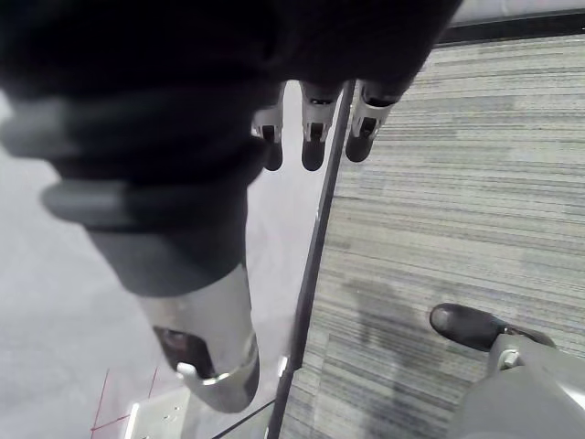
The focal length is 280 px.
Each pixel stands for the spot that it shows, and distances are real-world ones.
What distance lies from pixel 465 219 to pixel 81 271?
64.1cm

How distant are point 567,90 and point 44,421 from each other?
0.944 meters

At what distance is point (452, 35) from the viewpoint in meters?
0.599

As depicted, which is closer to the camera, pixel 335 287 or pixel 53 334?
pixel 53 334

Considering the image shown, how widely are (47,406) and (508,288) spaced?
678 mm

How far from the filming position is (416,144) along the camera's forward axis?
642mm

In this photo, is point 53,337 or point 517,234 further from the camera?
point 517,234

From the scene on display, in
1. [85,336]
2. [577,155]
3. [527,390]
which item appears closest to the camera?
[527,390]

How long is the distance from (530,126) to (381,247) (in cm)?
38.1

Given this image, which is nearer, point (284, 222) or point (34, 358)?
point (34, 358)

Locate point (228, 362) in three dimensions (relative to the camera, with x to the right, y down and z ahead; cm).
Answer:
(-1.4, 3.5, 7.2)

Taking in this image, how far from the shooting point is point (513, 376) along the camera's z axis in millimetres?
233

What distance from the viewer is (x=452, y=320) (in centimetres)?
53.0

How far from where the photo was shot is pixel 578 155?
1.677ft

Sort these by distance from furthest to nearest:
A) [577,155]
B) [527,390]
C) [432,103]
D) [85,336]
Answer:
[432,103], [577,155], [85,336], [527,390]

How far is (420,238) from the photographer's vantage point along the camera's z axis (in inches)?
23.46

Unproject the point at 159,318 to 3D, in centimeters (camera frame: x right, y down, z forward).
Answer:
(-2.7, 2.0, 6.1)

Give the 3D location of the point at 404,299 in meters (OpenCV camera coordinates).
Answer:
(0.252, 0.148, 0.581)

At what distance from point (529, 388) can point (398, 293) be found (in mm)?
389

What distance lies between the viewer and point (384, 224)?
633 millimetres

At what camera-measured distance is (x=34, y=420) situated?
222 millimetres

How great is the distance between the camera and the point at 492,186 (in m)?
0.561

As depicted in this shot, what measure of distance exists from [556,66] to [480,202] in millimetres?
324
